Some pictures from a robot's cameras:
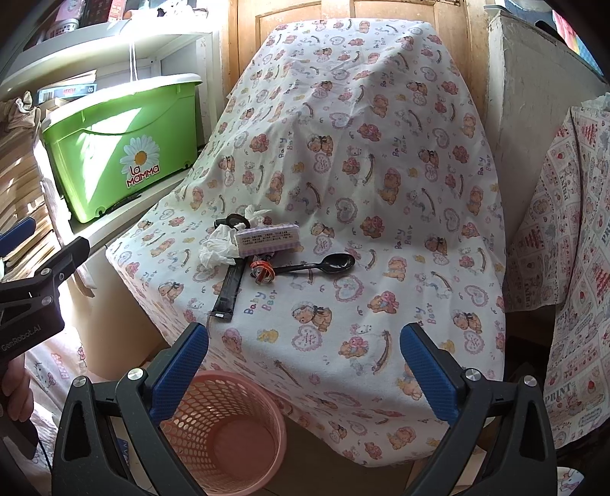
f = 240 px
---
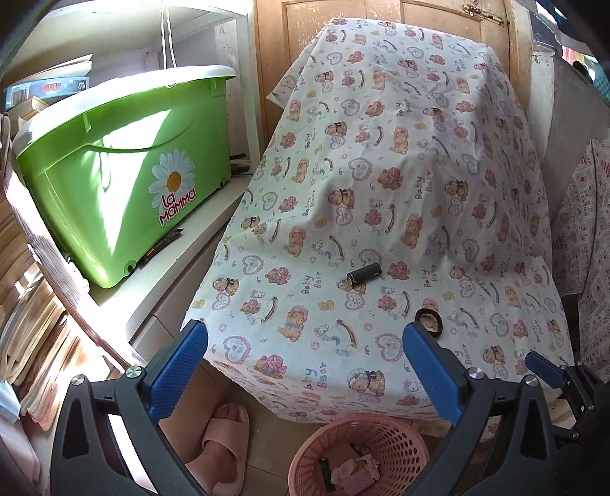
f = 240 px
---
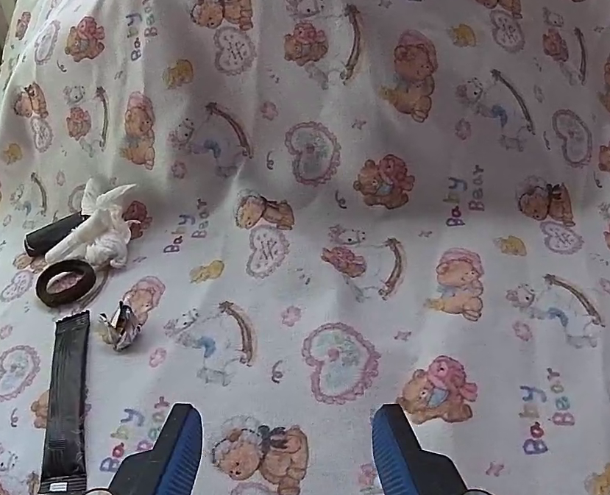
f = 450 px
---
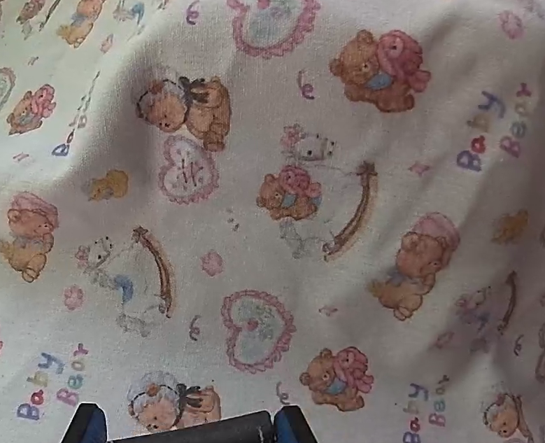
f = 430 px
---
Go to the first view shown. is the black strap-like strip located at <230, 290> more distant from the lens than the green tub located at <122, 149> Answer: no
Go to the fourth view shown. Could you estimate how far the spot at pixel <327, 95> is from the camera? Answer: 14.7 cm
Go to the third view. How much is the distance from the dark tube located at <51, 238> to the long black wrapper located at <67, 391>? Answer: 12.8 cm
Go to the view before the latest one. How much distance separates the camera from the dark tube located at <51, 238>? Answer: 26.6 cm
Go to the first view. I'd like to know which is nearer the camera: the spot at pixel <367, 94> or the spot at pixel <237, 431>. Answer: the spot at pixel <367, 94>
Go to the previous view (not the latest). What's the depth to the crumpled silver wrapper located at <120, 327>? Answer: 20.4 cm
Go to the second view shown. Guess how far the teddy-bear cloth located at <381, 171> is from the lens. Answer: 28.3 cm
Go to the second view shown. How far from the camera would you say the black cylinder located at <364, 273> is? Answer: 30.0 cm
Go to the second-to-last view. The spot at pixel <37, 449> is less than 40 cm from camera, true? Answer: yes
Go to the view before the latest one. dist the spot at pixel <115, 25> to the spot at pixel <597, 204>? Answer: 31.5 cm
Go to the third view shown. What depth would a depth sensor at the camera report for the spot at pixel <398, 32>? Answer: 21.3 cm
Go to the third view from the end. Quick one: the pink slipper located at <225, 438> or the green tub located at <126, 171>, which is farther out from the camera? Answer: the pink slipper
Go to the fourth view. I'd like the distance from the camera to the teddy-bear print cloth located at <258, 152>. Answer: 16.1 cm
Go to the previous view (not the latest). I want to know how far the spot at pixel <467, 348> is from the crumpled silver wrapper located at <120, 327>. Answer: 15.9 cm
